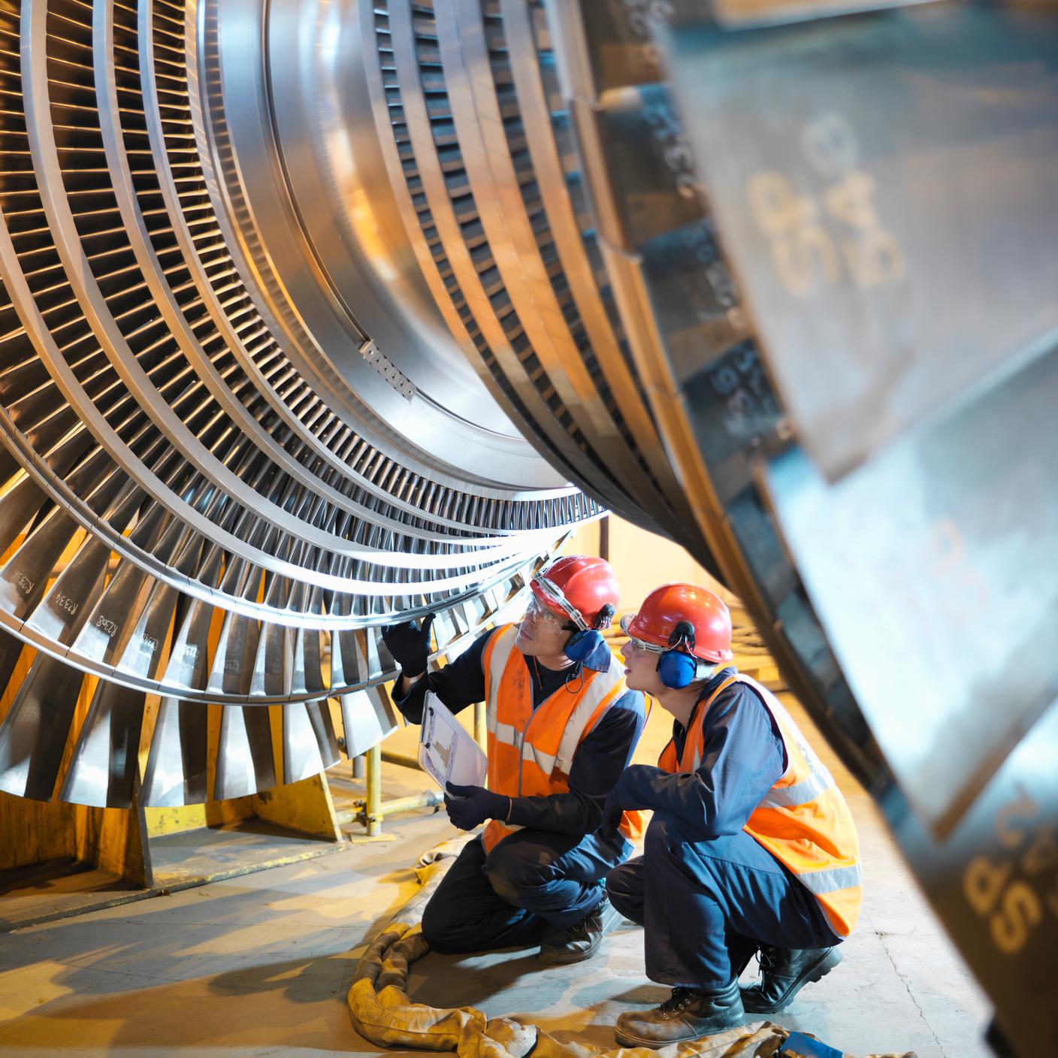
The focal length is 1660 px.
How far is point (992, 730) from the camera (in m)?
2.191
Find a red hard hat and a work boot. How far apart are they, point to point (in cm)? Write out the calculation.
Red hard hat: at (684, 609), depth: about 405.7 cm
Work boot: at (681, 1017), depth: about 391.4 cm
Difference across the image: about 95.6 cm
Depth difference = 405.7 - 391.4 = 14.3 cm
Straight-line distance = sqrt(difference across the image^2 + depth difference^2) = sqrt(95.6^2 + 14.3^2) = 96.7 cm
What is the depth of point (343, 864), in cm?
497.6
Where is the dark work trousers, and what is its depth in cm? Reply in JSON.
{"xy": [712, 905], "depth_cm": 391.4}
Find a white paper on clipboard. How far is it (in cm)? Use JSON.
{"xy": [448, 747], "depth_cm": 420.8}
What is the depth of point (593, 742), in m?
4.233
